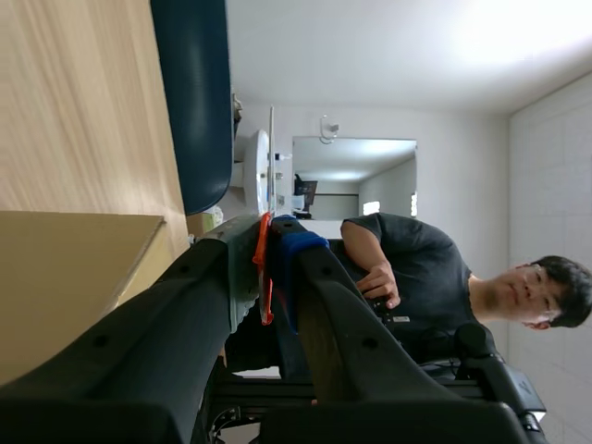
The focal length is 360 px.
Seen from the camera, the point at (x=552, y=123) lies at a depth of 217.4 centimetres.
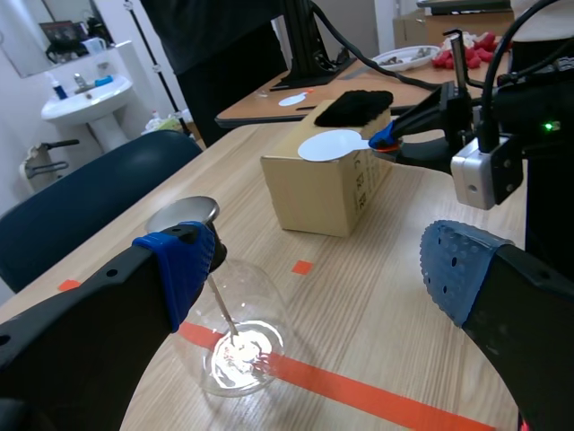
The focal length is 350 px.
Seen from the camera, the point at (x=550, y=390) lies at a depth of 7.5 centimetres.
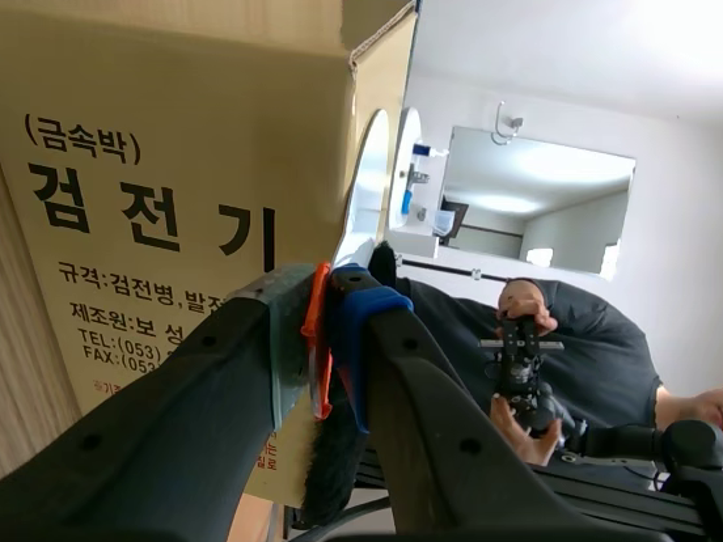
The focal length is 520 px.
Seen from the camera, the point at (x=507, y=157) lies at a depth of 266.5 centimetres.
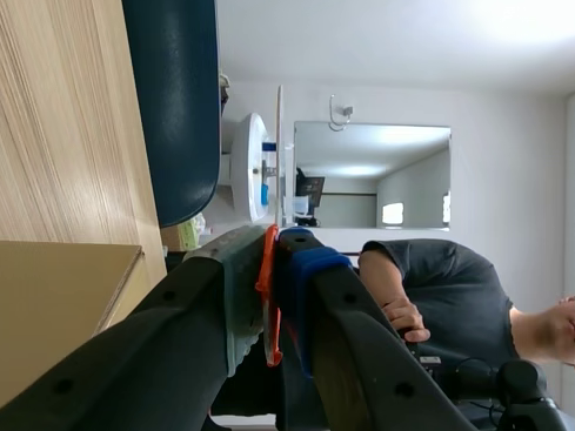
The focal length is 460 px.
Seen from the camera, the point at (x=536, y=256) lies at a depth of 255.4 centimetres.
